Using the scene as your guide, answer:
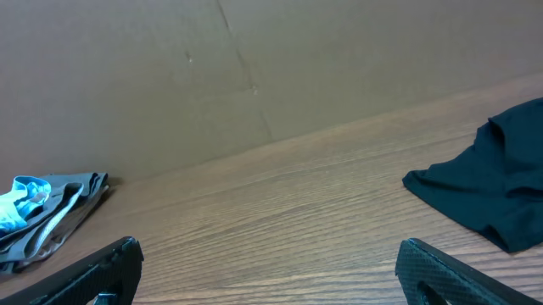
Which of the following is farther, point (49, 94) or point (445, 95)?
point (49, 94)

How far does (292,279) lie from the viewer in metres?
0.302

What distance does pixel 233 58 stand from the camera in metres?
0.563

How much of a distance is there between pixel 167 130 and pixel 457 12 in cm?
64.2

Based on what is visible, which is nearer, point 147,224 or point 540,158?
point 540,158

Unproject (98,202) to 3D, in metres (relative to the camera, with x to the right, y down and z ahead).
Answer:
(-0.430, 0.130, 0.690)

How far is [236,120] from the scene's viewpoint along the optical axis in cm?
63.1

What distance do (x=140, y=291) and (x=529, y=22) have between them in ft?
2.559

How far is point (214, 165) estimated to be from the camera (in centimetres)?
65.0

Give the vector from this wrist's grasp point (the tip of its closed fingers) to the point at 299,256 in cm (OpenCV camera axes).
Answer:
(3.7, 9.0, 23.2)

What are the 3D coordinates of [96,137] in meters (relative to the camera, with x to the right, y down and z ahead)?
(-0.428, -0.034, 0.677)

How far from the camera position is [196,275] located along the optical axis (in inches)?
13.99

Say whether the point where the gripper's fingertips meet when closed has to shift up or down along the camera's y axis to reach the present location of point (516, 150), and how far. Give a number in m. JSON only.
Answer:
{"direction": "up", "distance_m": 0.036}

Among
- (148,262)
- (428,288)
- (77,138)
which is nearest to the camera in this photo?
(428,288)

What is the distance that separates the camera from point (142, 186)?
2.237 ft

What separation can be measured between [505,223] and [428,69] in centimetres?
37.9

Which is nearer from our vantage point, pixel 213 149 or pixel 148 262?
pixel 148 262

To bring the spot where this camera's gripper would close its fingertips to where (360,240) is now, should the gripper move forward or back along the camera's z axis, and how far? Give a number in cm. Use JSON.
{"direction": "forward", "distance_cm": 22.2}

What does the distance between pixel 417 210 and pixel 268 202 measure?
0.214 m

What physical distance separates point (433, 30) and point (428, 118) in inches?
6.60

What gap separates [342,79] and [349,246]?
0.368 meters

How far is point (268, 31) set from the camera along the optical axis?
1.755 ft

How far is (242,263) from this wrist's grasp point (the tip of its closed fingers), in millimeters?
277

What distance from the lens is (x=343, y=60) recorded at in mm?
552

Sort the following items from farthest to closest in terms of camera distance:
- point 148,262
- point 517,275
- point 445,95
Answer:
point 445,95
point 148,262
point 517,275

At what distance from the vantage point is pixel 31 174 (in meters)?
0.758

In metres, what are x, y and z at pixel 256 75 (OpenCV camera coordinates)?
(-0.026, -0.159, 0.578)
